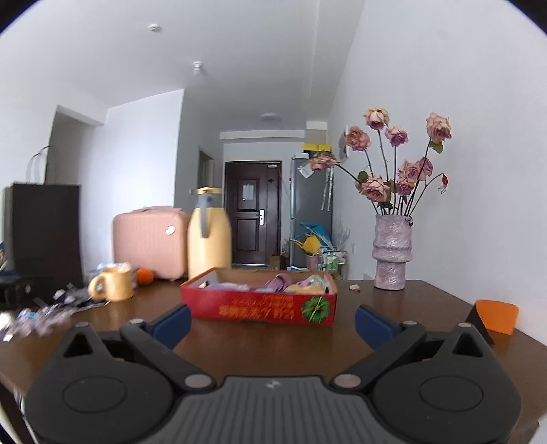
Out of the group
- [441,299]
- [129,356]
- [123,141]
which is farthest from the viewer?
[123,141]

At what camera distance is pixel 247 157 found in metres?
4.978

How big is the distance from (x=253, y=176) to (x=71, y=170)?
3515mm

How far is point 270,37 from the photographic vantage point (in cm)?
181.3

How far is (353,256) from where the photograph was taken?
214.6 centimetres

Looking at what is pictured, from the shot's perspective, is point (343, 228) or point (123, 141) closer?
point (343, 228)

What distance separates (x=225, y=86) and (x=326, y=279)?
3.165 m

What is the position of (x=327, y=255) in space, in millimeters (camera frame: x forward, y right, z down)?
(2275, 478, 92)

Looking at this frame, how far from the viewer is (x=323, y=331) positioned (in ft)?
1.553

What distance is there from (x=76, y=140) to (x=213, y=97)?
240.4 centimetres

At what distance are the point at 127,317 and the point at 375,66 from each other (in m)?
1.823

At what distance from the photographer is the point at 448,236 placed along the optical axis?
710 mm

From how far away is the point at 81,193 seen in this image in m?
3.022

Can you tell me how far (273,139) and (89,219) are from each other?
367.6 centimetres

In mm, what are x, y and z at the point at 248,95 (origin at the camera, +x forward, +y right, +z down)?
(3103, -366, -2106)

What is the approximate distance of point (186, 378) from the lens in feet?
0.199

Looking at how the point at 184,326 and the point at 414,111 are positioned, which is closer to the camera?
the point at 184,326

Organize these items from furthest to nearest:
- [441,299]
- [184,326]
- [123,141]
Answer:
[123,141] > [441,299] > [184,326]

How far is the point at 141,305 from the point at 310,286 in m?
0.421

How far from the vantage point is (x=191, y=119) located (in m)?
3.237

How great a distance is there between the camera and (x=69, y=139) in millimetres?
2939

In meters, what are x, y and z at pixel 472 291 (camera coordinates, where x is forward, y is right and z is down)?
(0.562, 0.574, 0.134)

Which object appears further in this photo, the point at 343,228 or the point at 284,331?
the point at 343,228
